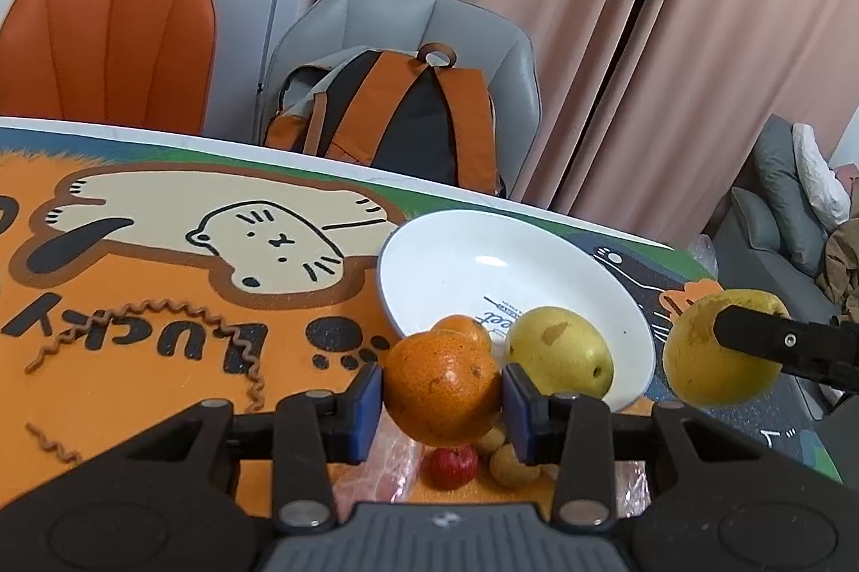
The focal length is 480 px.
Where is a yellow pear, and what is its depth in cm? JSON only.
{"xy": [561, 348], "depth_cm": 25.5}
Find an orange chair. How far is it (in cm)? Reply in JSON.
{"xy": [106, 39], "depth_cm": 69.9}
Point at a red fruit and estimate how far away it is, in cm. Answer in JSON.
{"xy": [449, 465], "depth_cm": 23.1}
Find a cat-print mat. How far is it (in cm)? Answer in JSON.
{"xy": [147, 282], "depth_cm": 27.8}
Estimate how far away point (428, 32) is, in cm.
80.4
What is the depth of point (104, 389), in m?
0.21
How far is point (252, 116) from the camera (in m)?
0.99
